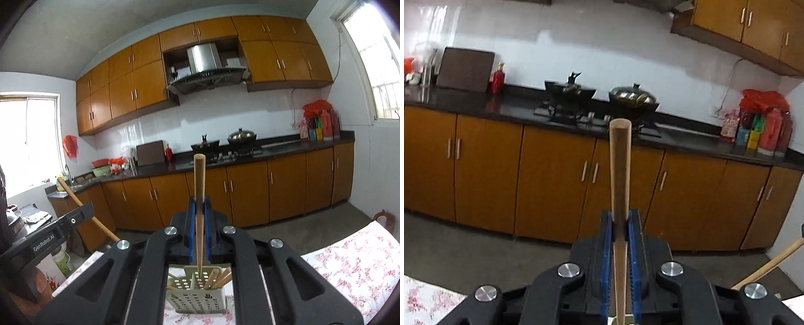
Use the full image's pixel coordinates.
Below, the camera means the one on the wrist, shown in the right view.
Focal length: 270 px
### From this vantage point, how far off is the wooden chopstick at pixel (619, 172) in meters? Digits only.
0.10

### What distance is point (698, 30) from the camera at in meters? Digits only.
1.49

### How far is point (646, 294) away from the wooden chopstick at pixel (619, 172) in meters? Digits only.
0.05

